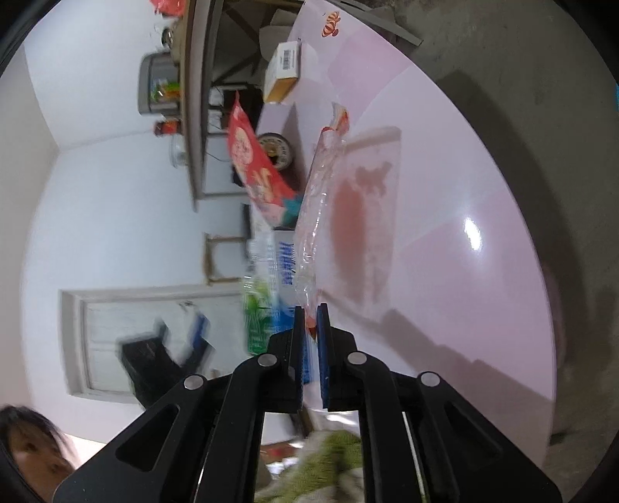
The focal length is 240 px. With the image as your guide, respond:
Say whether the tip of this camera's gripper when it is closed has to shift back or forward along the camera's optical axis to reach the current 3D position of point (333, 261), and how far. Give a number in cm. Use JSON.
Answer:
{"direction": "forward", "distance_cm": 7.7}

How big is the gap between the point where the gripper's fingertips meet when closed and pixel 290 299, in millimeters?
167

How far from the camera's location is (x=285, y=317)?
0.934 ft

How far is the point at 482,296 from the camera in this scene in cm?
7.8

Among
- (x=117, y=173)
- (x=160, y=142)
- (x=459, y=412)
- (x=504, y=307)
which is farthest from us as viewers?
(x=160, y=142)

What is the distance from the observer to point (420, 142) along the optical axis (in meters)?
0.10

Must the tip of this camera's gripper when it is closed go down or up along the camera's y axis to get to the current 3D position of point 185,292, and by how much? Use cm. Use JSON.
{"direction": "down", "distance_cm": 25.3}

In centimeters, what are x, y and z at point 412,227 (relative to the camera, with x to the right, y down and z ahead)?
(5.6, -1.5, 11.6)

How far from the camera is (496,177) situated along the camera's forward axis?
0.231ft

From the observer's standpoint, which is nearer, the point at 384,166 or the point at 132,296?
the point at 384,166

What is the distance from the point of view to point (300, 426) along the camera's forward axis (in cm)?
61.7

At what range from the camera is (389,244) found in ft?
0.45

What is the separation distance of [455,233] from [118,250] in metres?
2.09

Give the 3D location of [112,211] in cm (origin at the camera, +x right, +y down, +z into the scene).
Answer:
(-169.6, -38.6, 152.9)

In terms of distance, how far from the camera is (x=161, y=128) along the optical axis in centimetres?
70.3

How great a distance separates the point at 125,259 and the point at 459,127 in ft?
6.70

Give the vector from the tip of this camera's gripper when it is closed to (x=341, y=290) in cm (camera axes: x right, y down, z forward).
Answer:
(2.7, -0.8, 6.7)

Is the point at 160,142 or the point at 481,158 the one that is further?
the point at 160,142

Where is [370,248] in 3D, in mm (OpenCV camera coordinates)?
(42, -5, 155)

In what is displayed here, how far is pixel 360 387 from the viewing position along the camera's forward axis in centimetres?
6.7

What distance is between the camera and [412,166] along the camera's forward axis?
4.40 inches

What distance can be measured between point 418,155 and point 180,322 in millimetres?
2046

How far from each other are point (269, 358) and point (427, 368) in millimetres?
85

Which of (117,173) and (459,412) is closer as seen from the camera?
(459,412)

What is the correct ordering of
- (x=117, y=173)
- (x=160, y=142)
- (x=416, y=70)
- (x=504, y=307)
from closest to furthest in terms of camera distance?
1. (x=504, y=307)
2. (x=416, y=70)
3. (x=117, y=173)
4. (x=160, y=142)

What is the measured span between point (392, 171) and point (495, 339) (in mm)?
105

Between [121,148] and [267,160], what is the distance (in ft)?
8.58
